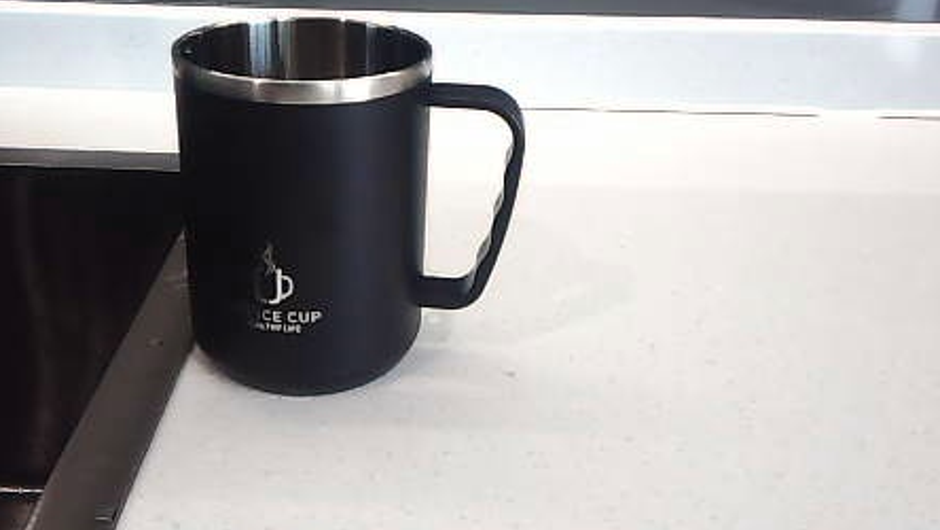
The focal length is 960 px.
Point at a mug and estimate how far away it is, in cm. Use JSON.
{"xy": [303, 113], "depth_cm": 27.8}
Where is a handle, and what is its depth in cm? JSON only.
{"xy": [447, 293], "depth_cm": 33.7}
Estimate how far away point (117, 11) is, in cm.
60.2
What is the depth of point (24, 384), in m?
0.380
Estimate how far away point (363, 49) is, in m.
0.338
